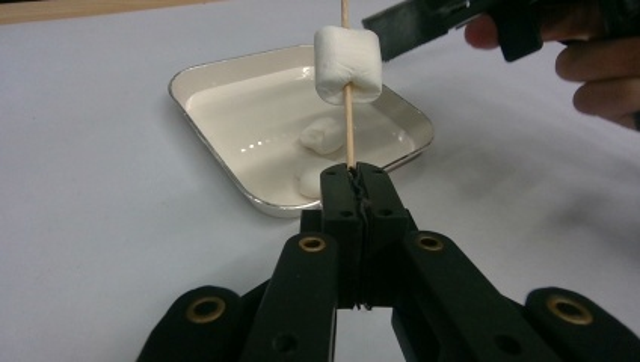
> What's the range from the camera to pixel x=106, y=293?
~14.6 centimetres
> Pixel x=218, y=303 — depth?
~6.0 centimetres
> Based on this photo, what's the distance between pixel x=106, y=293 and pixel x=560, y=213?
~27.7 centimetres
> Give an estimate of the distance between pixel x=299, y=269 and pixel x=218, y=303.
~1.6 centimetres
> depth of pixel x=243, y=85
~26.6 centimetres
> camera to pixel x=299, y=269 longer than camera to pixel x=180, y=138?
nope
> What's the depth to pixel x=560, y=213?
~22.6 centimetres
